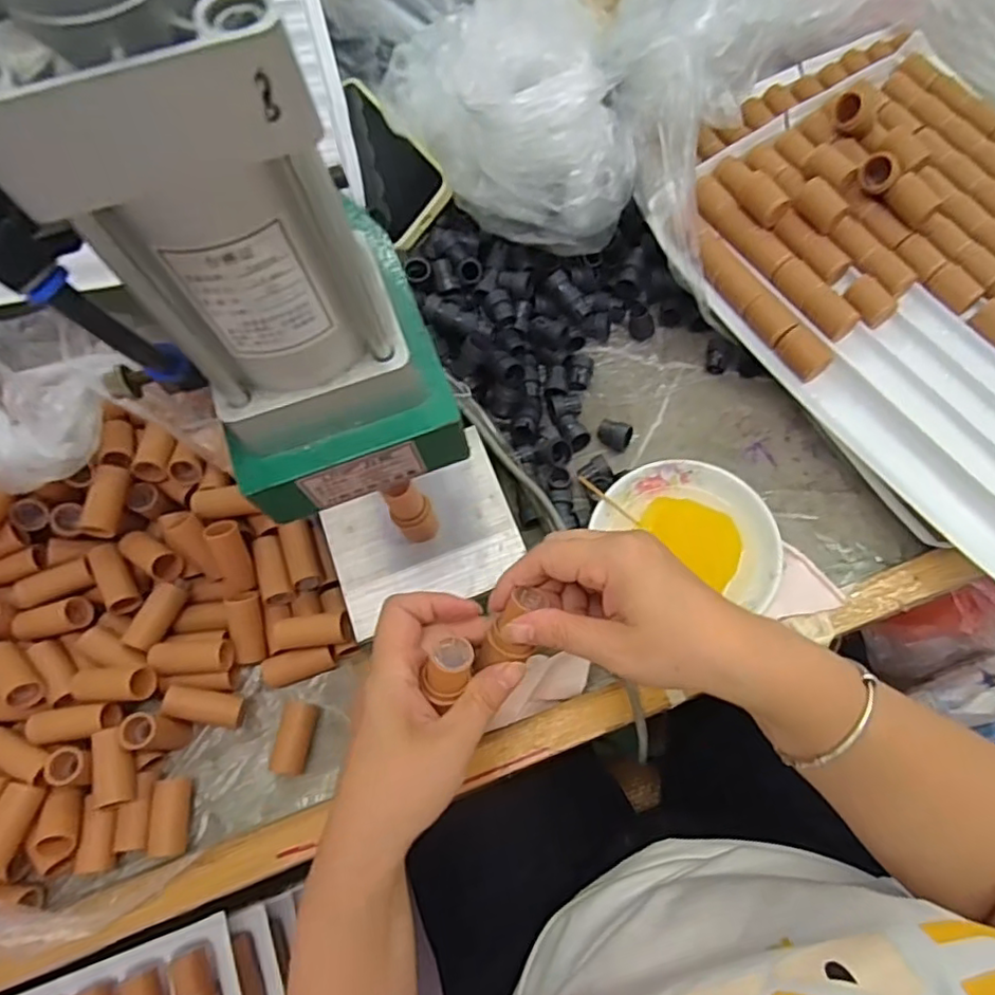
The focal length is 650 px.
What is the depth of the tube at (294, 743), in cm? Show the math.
Opposite edges: (305, 701), (284, 777)
Actual size ≈ 5.2 cm
Apparent size = √((305 - 284)² + (777 - 701)²) = 79 px
Distance from the camera = focal length · actual size / apparent size = 650 · 5.2 / 79 = 42.8 cm
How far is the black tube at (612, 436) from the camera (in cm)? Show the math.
Opposite edges: (596, 433), (633, 433)
Actual size ≈ 2.9 cm
Apparent size = 633 - 596 = 37 px
Distance from the camera = focal length · actual size / apparent size = 650 · 2.9 / 37 = 50.9 cm
